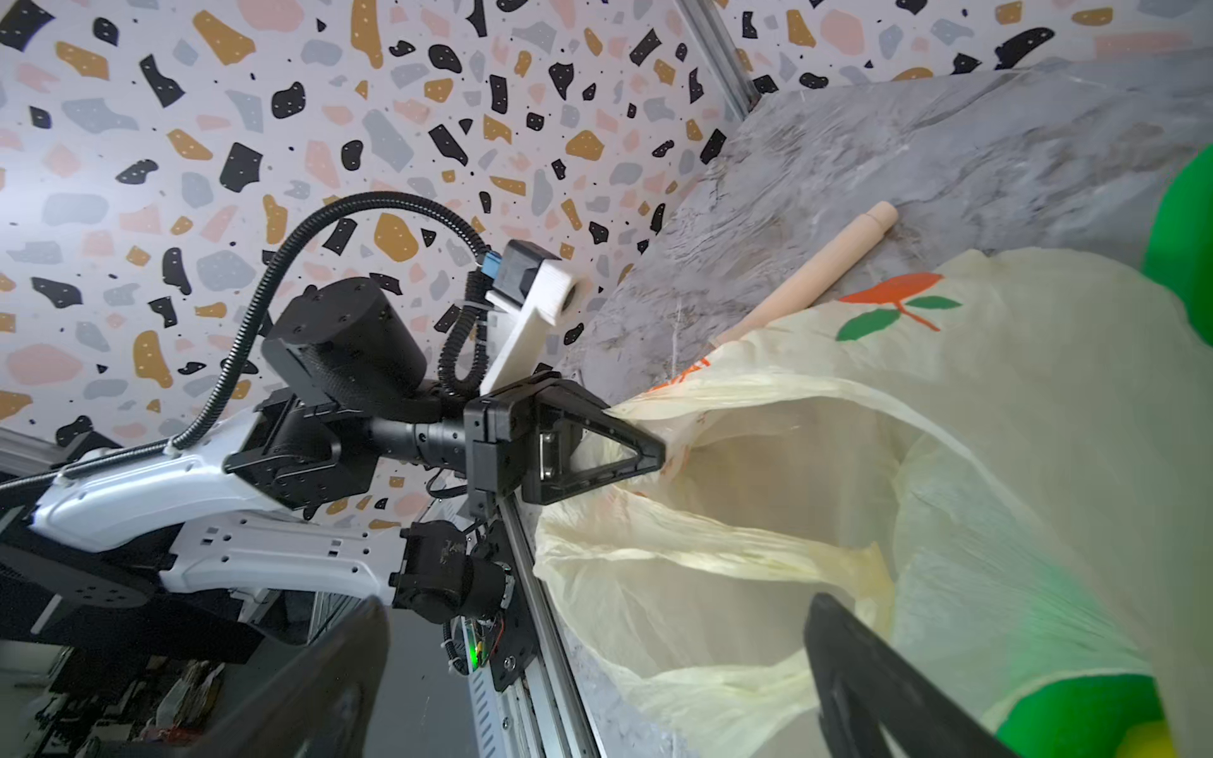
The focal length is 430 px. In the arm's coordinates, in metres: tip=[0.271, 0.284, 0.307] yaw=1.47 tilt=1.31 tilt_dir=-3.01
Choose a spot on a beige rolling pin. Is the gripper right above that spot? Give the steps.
Beige rolling pin: pixel (814, 275)
Where the gripper would land: (795, 694)
Error right in the image ≈ 0.079 m
Error up in the image ≈ 0.333 m
Image right, in the arm's axes = (cos(yaw), sin(yaw)) = (cos(1.47), sin(1.47)) = (0.101, 0.995)
Image up, in the arm's axes = (-sin(yaw), cos(yaw)) = (-0.995, 0.101)
Move = error right × image right + error up × image up = 0.079 × (0.101, 0.995) + 0.333 × (-0.995, 0.101) = (-0.323, 0.112) m
Target = tip + move = (0.271, 0.284) + (-0.323, 0.112) = (-0.052, 0.396) m
Length of the move = √((-0.323)² + 0.112²) = 0.342 m
Lined up (within 0.02 m)? 0.342 ≥ 0.02, so no
